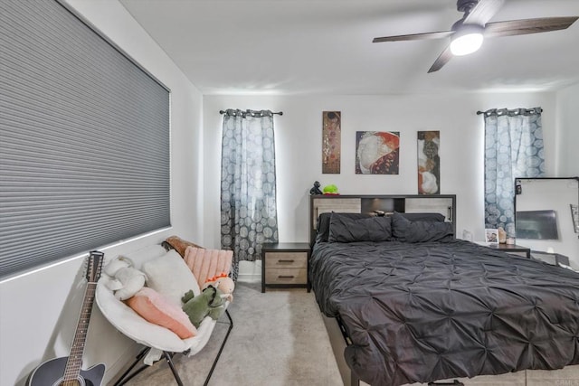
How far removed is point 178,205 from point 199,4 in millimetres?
1920

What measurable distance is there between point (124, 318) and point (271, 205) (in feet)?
8.08

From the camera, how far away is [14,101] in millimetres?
1211

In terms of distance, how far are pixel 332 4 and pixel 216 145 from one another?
8.13 feet

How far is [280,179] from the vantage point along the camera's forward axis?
12.8 ft

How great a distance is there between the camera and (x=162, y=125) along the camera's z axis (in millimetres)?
2631

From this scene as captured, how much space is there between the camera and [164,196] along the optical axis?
2676 millimetres

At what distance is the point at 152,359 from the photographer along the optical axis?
1.67 metres

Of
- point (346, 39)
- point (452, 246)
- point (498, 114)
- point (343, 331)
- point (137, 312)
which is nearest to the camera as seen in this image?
point (137, 312)

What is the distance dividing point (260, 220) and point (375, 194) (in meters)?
1.65

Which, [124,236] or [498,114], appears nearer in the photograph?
[124,236]

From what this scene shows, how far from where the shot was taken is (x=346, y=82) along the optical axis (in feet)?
11.1

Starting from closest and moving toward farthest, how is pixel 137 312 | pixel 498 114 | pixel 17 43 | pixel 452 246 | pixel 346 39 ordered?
pixel 17 43
pixel 137 312
pixel 346 39
pixel 452 246
pixel 498 114

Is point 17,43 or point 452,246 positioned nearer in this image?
point 17,43

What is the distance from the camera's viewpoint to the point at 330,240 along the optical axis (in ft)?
10.6

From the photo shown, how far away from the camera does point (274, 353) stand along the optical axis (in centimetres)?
214

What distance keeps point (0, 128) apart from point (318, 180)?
3216mm

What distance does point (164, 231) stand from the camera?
2.62m

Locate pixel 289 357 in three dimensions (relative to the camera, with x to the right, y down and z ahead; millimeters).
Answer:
(-3, 1263, 2082)

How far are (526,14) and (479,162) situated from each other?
2.25 m

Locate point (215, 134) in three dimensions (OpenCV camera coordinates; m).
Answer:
(-1.06, -0.85, 3.90)

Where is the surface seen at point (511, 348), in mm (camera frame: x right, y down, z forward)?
(1202, 842, 1470)
